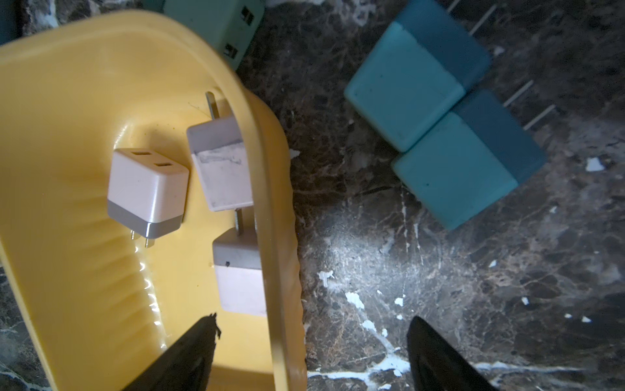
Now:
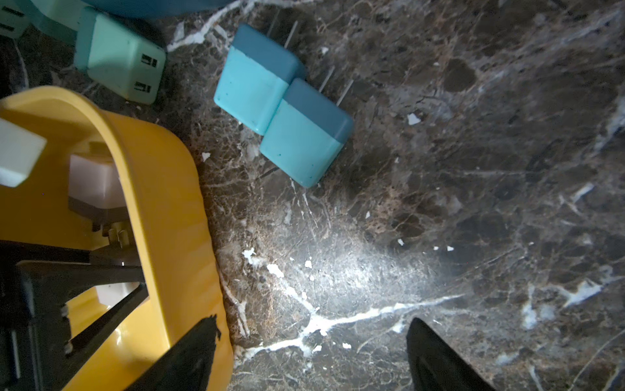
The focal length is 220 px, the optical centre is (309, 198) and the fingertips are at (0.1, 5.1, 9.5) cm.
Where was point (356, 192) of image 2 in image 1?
[487, 235]
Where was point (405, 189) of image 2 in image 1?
[552, 245]
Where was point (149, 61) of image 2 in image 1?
[245, 16]
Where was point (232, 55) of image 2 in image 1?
[394, 39]
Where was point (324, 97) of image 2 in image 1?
[516, 123]
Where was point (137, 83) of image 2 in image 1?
[227, 45]
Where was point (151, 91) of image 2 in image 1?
[235, 57]
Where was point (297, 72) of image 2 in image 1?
[478, 78]
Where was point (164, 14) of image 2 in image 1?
out of view
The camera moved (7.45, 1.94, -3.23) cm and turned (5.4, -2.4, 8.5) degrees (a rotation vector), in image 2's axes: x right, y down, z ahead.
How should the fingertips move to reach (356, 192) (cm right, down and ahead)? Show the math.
Match in image 1: (487, 235)
Lens distortion: small
With the camera's turn undone = (487, 235) rotated by (-5.4, 2.4, -8.5) degrees = (511, 229)
Parallax in x = 511 - 356 = 155 px
Pixels from centre = 511 - 309 = 202 px
Depth = (focal length × move right - pixels from centre × move ahead) / parallax = (220 × 7.45 - 202 × (-3.23)) / 155 = (1639 - (-652.46)) / 155 = 2291.46 / 155 = 14.8 cm
Right of the camera = (x - centre x) × depth / focal length = (356 - 309) × 14.8 / 220 = 3.2 cm
Down from the camera = (y - centre y) × depth / focal length = (192 - 198) × 14.8 / 220 = -0.4 cm
Offset = (right, down, depth) - fingertips = (3.2, -0.4, 14.8) - (0.1, 5.1, 9.5) = (3.1, -5.5, 5.3) cm
Between the fingers? no
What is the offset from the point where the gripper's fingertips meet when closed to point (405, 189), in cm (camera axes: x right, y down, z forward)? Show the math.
Match in image 1: (552, 245)
Lens distortion: small
With the camera's turn undone = (552, 245) rotated by (-5.4, 2.4, -8.5) degrees = (584, 230)
Parallax in x = 584 - 405 = 179 px
Pixels from centre = 584 - 309 = 275 px
Depth = (focal length × move right - pixels from centre × move ahead) / parallax = (220 × 7.45 - 275 × (-3.23)) / 179 = (1639 - (-888.25)) / 179 = 2527.25 / 179 = 14.1 cm
Right of the camera = (x - centre x) × depth / focal length = (405 - 309) × 14.1 / 220 = 6.2 cm
Down from the camera = (y - centre y) × depth / focal length = (189 - 198) × 14.1 / 220 = -0.6 cm
Offset = (right, down, depth) - fingertips = (6.2, -0.6, 14.1) - (0.1, 5.1, 9.5) = (6.1, -5.7, 4.6) cm
Between the fingers? no
